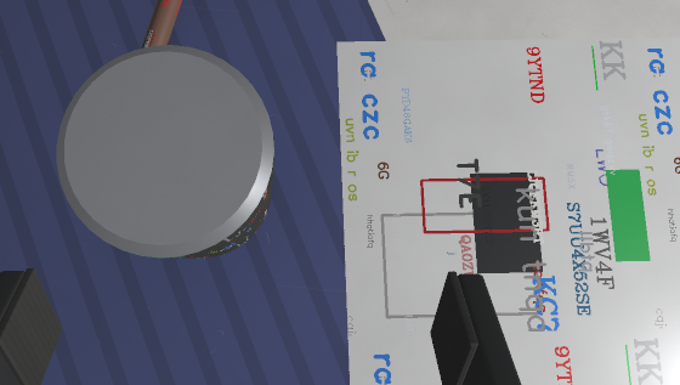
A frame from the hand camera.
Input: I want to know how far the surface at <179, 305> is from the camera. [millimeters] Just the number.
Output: 270
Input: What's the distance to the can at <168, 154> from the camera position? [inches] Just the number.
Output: 6.7
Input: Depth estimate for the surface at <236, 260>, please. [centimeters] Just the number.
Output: 27.7
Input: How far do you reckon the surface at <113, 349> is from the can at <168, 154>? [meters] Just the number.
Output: 0.144
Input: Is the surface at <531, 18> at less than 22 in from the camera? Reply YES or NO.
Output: YES
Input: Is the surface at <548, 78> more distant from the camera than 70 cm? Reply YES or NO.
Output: NO
